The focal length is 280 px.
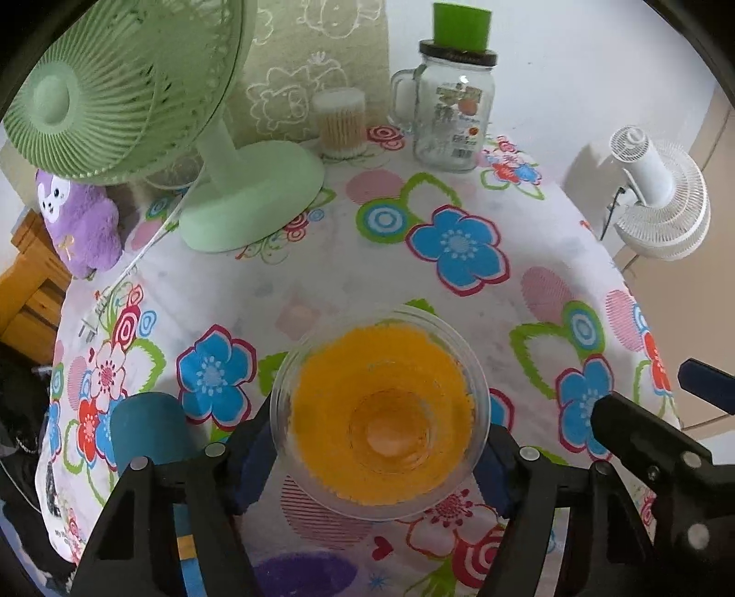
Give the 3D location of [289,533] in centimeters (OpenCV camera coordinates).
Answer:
(-5.1, 13.6, 13.6)

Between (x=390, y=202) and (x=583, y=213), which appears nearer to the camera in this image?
(x=390, y=202)

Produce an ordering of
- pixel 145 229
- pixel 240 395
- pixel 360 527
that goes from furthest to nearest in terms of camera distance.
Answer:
pixel 145 229, pixel 240 395, pixel 360 527

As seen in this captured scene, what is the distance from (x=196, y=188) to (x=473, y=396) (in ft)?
1.071

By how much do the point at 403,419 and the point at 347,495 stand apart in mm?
35

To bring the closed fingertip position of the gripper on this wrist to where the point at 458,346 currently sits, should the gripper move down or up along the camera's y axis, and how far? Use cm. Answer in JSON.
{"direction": "up", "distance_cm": 2.5}

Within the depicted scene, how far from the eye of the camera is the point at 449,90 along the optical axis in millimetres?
180

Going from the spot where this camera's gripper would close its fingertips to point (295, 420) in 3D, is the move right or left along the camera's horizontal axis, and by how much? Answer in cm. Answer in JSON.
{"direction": "left", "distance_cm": 2.8}

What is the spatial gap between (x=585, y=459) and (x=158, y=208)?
530 mm

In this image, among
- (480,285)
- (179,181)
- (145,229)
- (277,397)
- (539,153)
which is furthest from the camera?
(539,153)

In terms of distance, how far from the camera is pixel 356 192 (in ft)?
0.834

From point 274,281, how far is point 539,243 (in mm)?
236

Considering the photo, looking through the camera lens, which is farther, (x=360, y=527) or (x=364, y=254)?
(x=364, y=254)

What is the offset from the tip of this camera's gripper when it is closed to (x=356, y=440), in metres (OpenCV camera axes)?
(-0.005, 0.010, -0.032)

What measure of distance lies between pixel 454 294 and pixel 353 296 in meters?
0.074

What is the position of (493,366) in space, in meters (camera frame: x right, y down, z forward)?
(0.083, 0.031, 0.177)

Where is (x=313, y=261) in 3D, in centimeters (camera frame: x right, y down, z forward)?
(-4.5, -4.6, 22.0)

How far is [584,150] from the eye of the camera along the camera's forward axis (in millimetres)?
406

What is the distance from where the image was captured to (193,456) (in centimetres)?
13.8

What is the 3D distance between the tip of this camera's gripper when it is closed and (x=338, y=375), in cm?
2.9

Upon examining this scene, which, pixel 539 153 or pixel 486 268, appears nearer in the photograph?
pixel 486 268

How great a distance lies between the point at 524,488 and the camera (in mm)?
61

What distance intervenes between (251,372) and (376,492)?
13.2cm

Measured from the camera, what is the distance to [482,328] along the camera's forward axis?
188 millimetres

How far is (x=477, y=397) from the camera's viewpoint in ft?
0.306

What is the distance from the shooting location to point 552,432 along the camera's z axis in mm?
152

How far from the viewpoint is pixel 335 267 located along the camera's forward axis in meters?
0.216
